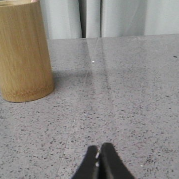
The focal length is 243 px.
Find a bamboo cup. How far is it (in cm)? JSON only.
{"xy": [18, 50], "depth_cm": 30.7}
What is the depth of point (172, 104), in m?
0.313
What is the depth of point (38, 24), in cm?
31.4
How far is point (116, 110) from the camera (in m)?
0.309
